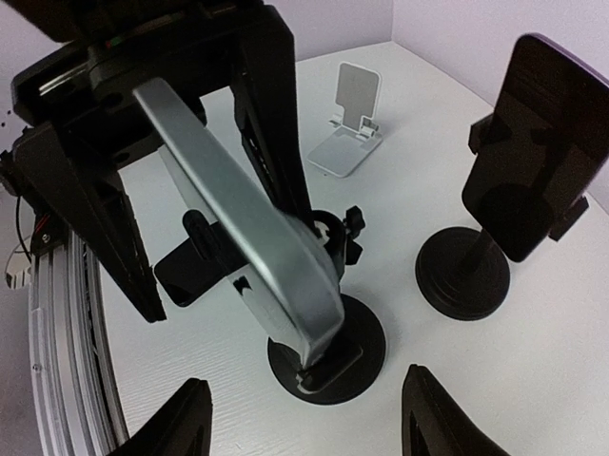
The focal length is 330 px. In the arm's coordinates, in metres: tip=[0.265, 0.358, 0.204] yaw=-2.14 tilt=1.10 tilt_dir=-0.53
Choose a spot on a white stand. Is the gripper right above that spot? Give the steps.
White stand: pixel (356, 137)
Spot straight below the gripper: (316, 422)
Offset right in the image ~ 0.077 m
Offset up in the image ~ 0.375 m
Image right, in the arm's axes = (cos(yaw), sin(yaw)) = (cos(-2.14), sin(-2.14)) = (-0.539, -0.842)
Image up, in the arm's axes = (-sin(yaw), cos(yaw)) = (0.842, -0.539)
Move = offset right * image right + offset up * image up = 0.077 * (-0.539, -0.842) + 0.375 * (0.842, -0.539) = (0.274, -0.267) m
Goal = tip + move = (0.265, 0.358) + (0.274, -0.267) = (0.539, 0.091) m
Distance to move = sqrt(0.274**2 + (-0.267)**2) = 0.383 m
Lined up (within 0.02 m)? 0.383 >= 0.02, so no
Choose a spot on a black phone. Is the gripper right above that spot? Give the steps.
Black phone: pixel (544, 142)
Spot straight below the gripper: (316, 422)
Offset right in the image ~ 0.135 m
Offset up in the image ~ 0.101 m
Image right, in the arm's axes = (cos(yaw), sin(yaw)) = (cos(-2.14), sin(-2.14)) = (-0.539, -0.842)
Image up, in the arm's axes = (-sin(yaw), cos(yaw)) = (0.842, -0.539)
Move = offset right * image right + offset up * image up = 0.135 * (-0.539, -0.842) + 0.101 * (0.842, -0.539) = (0.012, -0.168) m
Goal = tip + move = (0.265, 0.358) + (0.012, -0.168) = (0.277, 0.190) m
Distance to move = sqrt(0.012**2 + (-0.168)**2) = 0.168 m
Lined up (within 0.02 m)? 0.168 >= 0.02, so no
